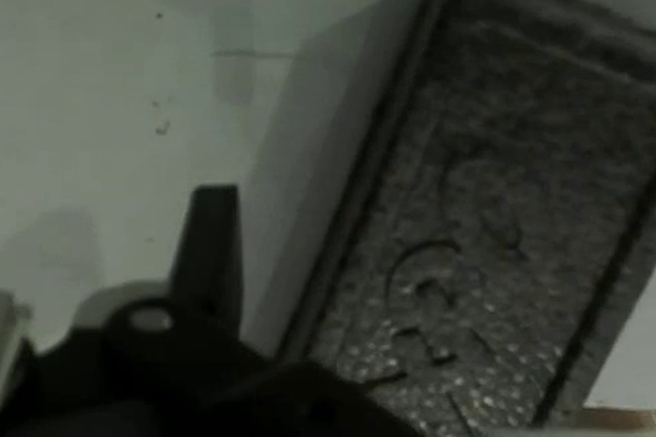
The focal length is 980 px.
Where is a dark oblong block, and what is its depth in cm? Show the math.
Position in the image: (511, 197)
Edge pixels: (362, 144), (645, 286)
Size in pixels = √((645 - 362)² + (286 - 144)²) = 317 px
Physical size ≈ 5.8 cm
Depth = focal length × physical size / size in pixels = 980 × 5.8 / 317 = 17.9 cm
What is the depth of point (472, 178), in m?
0.18
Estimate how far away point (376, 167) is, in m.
0.18
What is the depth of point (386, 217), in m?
0.18
